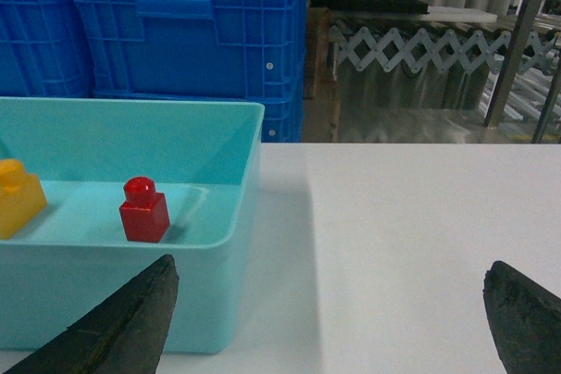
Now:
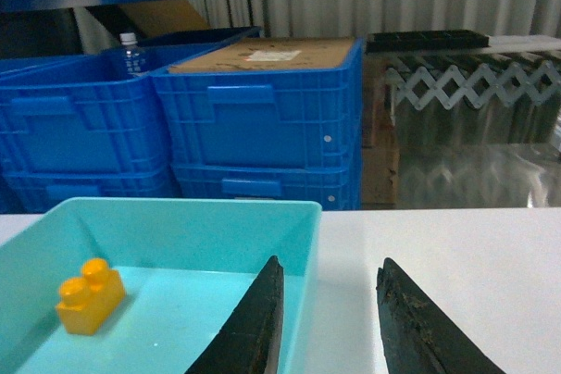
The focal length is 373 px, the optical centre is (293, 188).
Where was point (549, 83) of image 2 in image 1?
[479, 53]
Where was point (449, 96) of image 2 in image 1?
[389, 59]
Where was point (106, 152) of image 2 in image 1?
[10, 67]
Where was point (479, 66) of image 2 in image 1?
[418, 30]
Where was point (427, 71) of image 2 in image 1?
[369, 32]
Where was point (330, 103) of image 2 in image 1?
[274, 24]
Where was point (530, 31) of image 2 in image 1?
[465, 6]
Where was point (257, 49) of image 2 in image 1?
out of view
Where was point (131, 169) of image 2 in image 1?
[43, 92]
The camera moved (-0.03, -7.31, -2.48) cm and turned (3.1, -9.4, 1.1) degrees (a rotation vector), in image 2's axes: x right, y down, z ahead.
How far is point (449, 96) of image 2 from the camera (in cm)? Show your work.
Match in image 1: (389, 59)
Lens distortion: small
Corrected for the turn = (389, 59) rotated by (-3.1, 9.4, -1.1) degrees = (453, 72)
Disparity in y = 72 - 96 = -24 px
Pixels from centre = 72 - 188 = -116 px
Depth = (focal length · move down - pixels from centre · move ahead) / disparity = (373 · (-7.31) - (-116) · (-2.48)) / (-24) = (-2726.63 - 287.68) / (-24) = -3014.31 / (-24) = 125.6 cm
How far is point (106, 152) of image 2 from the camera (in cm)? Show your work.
Match in image 1: (10, 67)
Lens distortion: small
Corrected for the turn = (10, 67) rotated by (-3.1, 9.4, -1.1) degrees = (98, 104)
Disparity in y = 104 - 152 = -48 px
Pixels from centre = 104 - 188 = -84 px
Depth = (focal length · move down - pixels from centre · move ahead) / disparity = (373 · (-7.31) - (-84) · (-2.48)) / (-48) = (-2726.63 - 208.32) / (-48) = -2934.95 / (-48) = 61.1 cm
